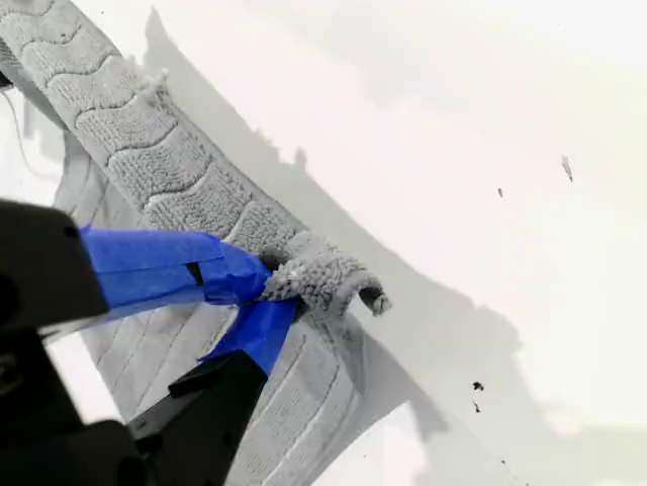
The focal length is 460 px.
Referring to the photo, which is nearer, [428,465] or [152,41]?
[428,465]

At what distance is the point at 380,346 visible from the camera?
0.684ft

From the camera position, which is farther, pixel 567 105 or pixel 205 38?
pixel 205 38

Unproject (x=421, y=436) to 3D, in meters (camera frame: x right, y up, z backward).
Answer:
(0.041, -0.084, -0.199)

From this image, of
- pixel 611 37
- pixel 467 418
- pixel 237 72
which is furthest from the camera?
pixel 237 72

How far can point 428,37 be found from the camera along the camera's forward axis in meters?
0.19

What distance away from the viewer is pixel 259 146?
0.24 meters

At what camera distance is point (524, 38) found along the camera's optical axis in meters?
0.17

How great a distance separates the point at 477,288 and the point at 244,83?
16.2cm

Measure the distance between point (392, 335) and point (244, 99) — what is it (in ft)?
0.48

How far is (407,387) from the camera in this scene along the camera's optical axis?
20.1 cm

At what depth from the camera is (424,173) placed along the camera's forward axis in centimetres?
19.1

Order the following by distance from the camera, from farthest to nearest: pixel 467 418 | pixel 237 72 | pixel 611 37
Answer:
pixel 237 72 → pixel 467 418 → pixel 611 37

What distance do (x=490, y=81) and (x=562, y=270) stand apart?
0.247 ft

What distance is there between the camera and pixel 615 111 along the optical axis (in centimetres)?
15.1

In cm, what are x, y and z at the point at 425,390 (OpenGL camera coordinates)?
(4.2, -6.4, -19.7)

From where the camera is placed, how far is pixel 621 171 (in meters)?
0.15

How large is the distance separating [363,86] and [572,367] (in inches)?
5.56

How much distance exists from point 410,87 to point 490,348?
0.11 metres

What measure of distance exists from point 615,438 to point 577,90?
0.394 ft

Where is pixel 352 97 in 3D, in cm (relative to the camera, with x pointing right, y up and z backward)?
(1.2, 6.6, -21.0)

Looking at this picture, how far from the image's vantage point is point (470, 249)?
182 millimetres
